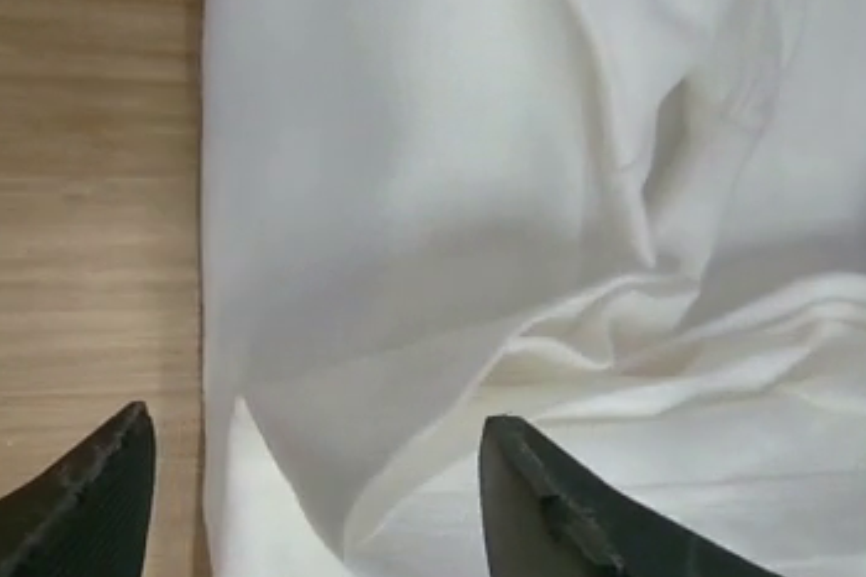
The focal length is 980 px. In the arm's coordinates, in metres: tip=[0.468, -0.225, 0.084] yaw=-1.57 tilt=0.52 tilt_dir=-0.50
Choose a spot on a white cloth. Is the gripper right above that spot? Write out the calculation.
White cloth: at (666, 48)
Spot straight below the gripper: (243, 263)
Error right in the image ≈ 0.093 m
Error up in the image ≈ 0.042 m
Image right, in the arm's axes = (cos(yaw), sin(yaw)) = (cos(-1.57), sin(-1.57)) = (0.001, -1.000)
Image up, in the arm's axes = (-sin(yaw), cos(yaw)) = (1.000, 0.001)
Move = error right × image right + error up × image up = 0.093 × (0.001, -1.000) + 0.042 × (1.000, 0.001) = (0.042, -0.093) m
Goal = tip + move = (0.468, -0.225) + (0.042, -0.093) = (0.510, -0.318) m
Length of the move = √(0.042² + (-0.093)²) = 0.102 m
Lined up (within 0.02 m)? 0.102 ≥ 0.02, so no
